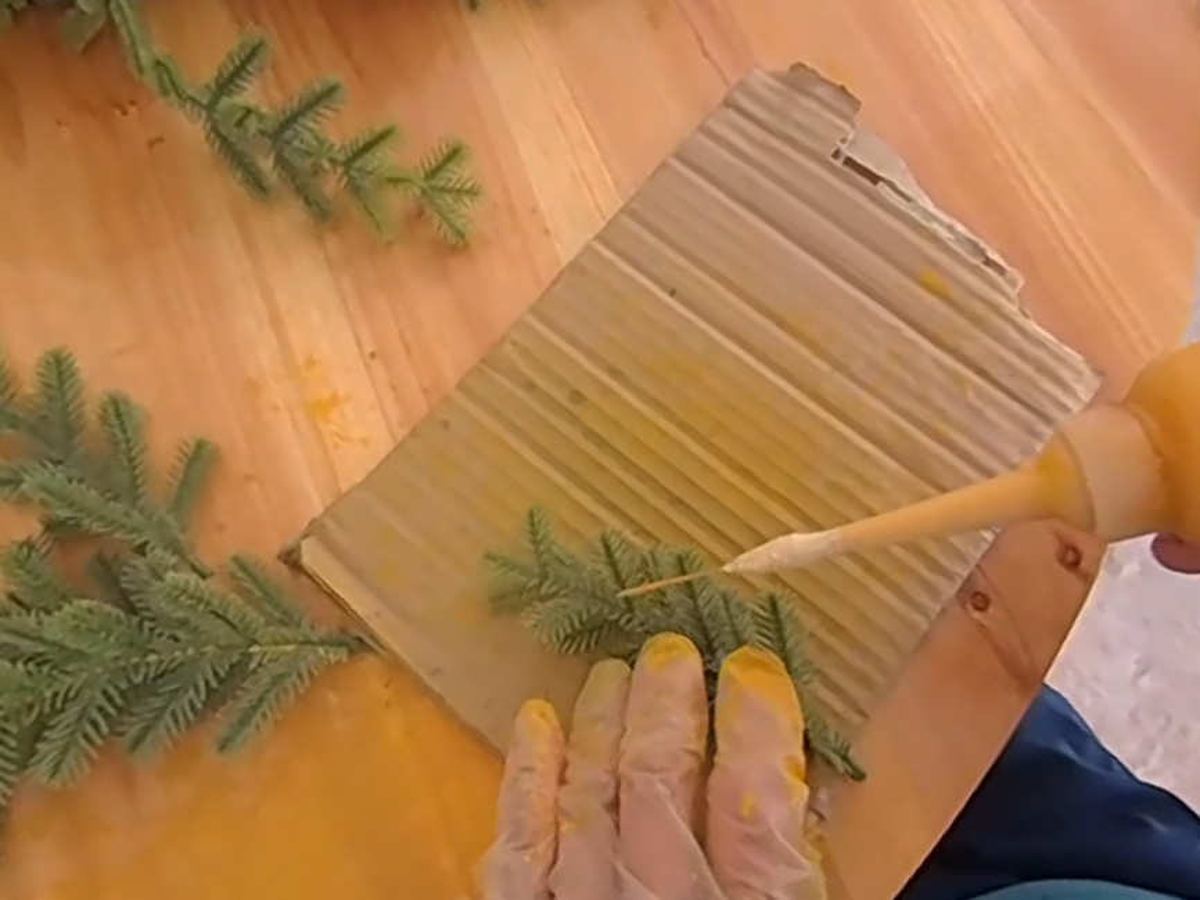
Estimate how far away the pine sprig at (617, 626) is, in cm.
26.3
